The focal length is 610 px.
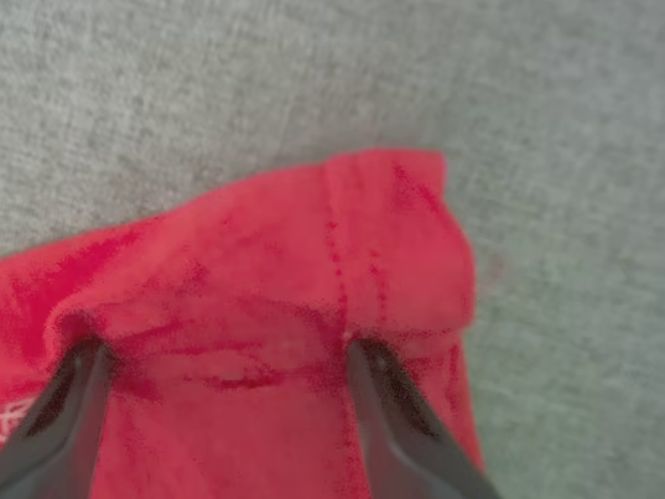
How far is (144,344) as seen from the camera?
9.6cm

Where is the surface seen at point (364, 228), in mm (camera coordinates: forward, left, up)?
(98, -5, 3)

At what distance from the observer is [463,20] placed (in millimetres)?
99

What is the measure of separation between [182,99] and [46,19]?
2.4 centimetres

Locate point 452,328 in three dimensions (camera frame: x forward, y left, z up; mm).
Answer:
(101, -19, -13)

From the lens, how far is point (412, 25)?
0.098m

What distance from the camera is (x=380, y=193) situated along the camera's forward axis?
98 mm

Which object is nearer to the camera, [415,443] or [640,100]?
[415,443]

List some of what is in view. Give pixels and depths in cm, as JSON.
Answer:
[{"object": "grey cushion", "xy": [607, 441], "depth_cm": 10.7}, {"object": "garment", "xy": [297, 255], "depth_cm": 9.6}]

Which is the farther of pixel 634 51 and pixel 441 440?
pixel 634 51

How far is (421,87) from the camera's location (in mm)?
98

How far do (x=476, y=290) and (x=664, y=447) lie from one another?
43 millimetres

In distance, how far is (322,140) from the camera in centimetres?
9.6

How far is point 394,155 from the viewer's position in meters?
0.097

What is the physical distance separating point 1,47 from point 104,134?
2.0 cm

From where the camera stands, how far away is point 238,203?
94mm
